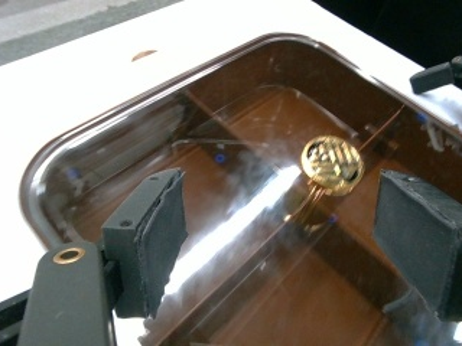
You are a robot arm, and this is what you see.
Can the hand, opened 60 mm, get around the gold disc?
Yep.
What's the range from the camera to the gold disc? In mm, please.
About 161 mm.
